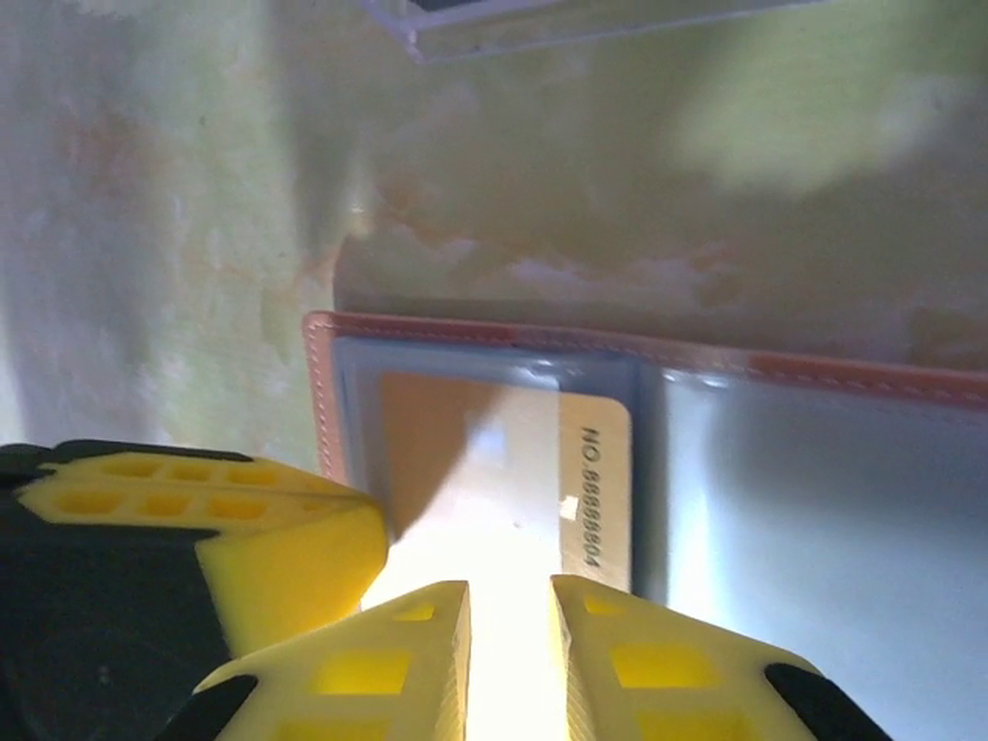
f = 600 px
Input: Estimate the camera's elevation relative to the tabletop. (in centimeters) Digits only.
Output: 9.4
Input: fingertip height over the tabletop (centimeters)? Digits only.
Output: 2.9
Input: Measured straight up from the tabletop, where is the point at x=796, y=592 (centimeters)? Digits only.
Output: 0.0
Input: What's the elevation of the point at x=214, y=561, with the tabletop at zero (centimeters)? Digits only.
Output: 5.2
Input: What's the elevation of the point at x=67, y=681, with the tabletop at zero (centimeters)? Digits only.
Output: 7.1
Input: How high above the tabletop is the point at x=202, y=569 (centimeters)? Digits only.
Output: 5.3
